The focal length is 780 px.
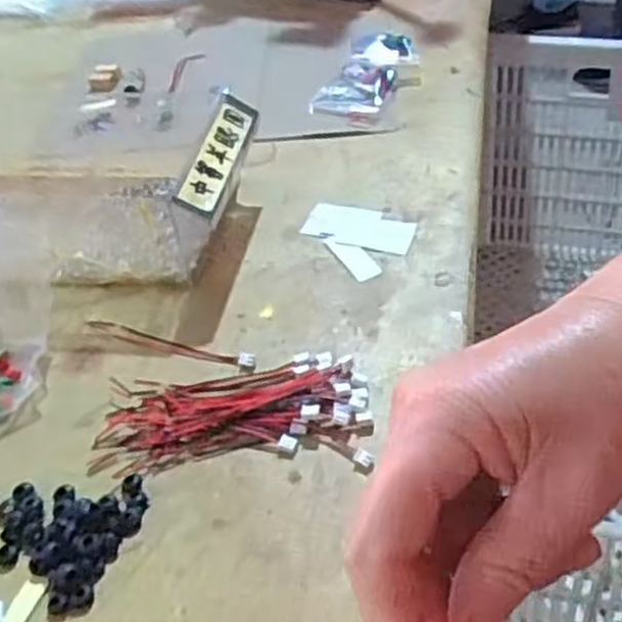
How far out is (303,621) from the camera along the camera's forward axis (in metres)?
0.32

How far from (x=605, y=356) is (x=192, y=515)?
0.22 meters

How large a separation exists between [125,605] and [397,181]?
1.036 ft

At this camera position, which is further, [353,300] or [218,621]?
[353,300]

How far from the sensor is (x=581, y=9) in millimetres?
2306

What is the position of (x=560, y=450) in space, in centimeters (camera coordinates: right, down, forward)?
(6.9, 3.8, 20.8)

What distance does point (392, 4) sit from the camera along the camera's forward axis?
755 mm

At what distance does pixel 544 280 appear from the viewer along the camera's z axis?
105.1 centimetres

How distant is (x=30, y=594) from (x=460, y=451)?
228 millimetres

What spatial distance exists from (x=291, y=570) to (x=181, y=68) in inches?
19.09

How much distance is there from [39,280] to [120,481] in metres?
0.17

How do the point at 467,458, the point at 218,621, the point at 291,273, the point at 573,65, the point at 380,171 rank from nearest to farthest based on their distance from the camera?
the point at 467,458
the point at 218,621
the point at 291,273
the point at 380,171
the point at 573,65

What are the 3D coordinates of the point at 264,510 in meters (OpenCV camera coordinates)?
(-0.020, 0.090, 0.364)

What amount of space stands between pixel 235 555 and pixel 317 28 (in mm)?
542

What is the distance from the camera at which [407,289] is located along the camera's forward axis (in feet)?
1.50

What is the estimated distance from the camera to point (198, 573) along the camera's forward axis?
347mm

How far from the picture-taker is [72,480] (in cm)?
39.0

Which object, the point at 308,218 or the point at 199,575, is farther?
the point at 308,218

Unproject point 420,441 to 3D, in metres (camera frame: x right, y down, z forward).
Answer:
(0.030, 0.035, 0.208)

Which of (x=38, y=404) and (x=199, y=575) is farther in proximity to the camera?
(x=38, y=404)

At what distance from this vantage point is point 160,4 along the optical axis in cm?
79.6

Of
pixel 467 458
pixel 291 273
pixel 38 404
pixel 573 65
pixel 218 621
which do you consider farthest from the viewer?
pixel 573 65

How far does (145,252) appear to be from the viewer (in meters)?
0.48
